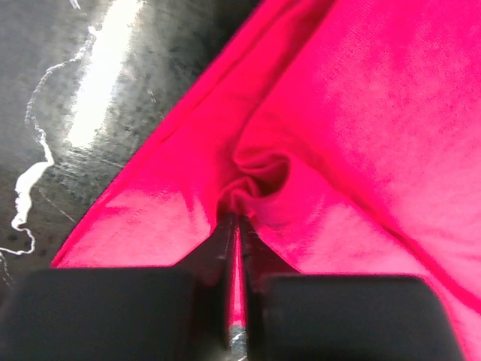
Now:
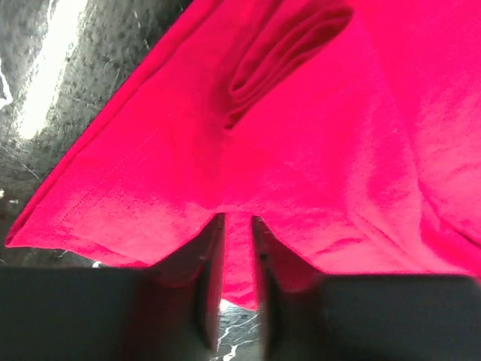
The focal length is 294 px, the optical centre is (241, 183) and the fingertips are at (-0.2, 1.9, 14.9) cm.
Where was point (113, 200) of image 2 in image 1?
[136, 239]
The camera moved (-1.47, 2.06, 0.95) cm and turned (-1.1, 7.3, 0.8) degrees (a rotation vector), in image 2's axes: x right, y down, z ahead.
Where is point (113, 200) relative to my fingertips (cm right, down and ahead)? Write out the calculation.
Same point in image 1: (136, 239)
Lens distortion: small
With the camera's turn undone = (136, 239) rotated by (1.1, -7.3, -0.8) degrees = (93, 238)
Disparity in y = 238 - 200 = 38 px
Pixels from centre = 238 - 183 = 55 px
Depth = (focal length * move down - pixels from centre * move ahead) / disparity = (294 * 2.06 - 55 * 0.95) / 38 = (605.64 - 52.25) / 38 = 553.39 / 38 = 14.6 cm
Right of the camera = (x - centre x) * depth / focal length = (113 - 241) * 14.6 / 294 = -6.4 cm
Down from the camera = (y - centre y) * depth / focal length = (200 - 183) * 14.6 / 294 = 0.8 cm
Offset = (right, down, depth) - fingertips = (-6.4, 0.8, 14.6) - (-0.2, 1.9, 14.9) = (-6.2, -1.1, -0.3) cm
Would the fingertips close on that exact spot? no
